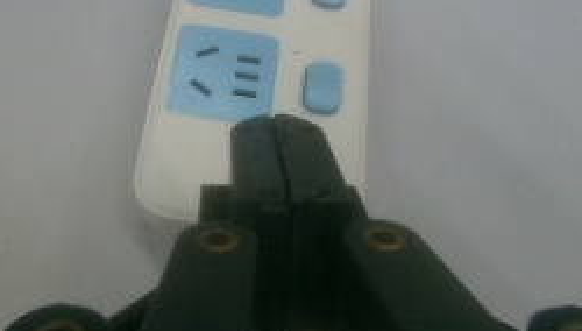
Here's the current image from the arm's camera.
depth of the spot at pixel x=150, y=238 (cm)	17.3
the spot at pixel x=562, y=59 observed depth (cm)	23.1
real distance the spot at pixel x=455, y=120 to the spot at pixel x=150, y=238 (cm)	12.7
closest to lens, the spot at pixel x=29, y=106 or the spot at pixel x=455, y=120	spot at pixel x=29, y=106
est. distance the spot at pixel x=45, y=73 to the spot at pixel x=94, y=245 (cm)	7.1
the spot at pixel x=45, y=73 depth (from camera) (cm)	18.5
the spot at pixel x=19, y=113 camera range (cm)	17.8
